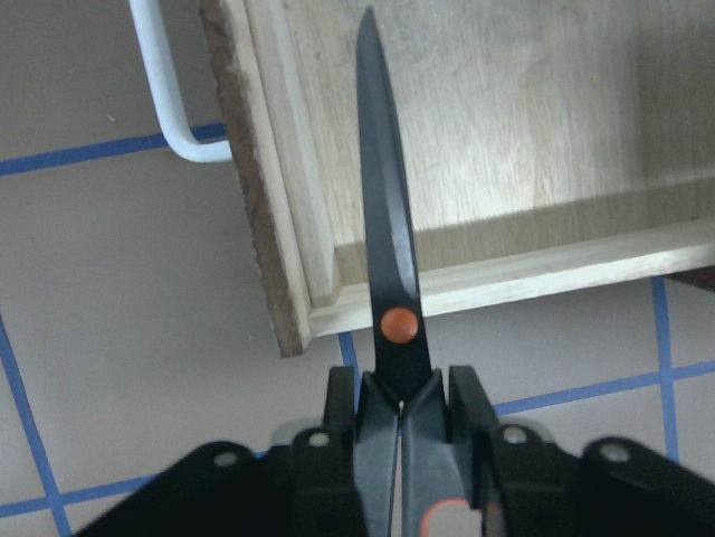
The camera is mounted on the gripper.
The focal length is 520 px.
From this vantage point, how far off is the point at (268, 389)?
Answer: 36.9 cm.
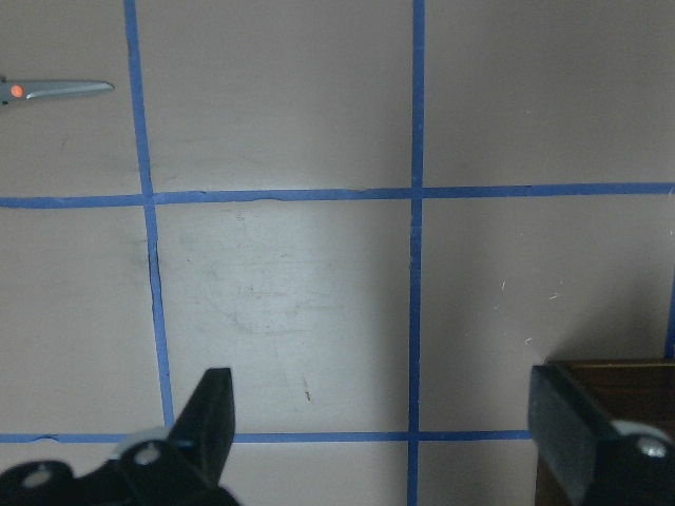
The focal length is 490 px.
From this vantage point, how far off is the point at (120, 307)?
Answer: 45.0 cm.
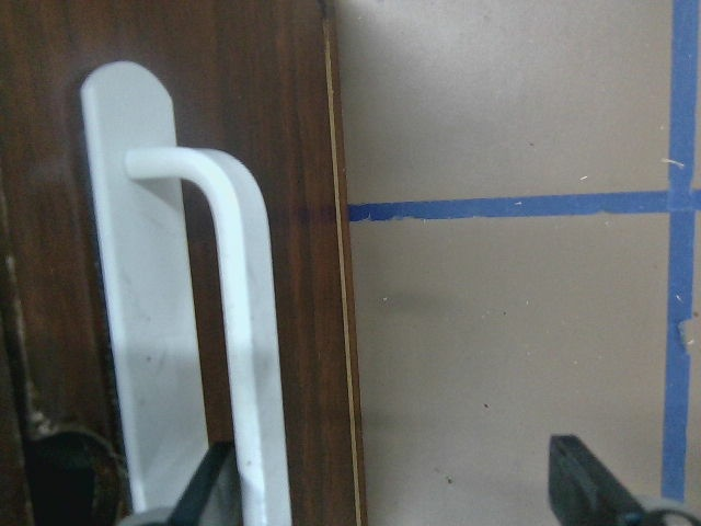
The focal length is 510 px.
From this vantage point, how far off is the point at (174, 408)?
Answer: 14.4 cm.
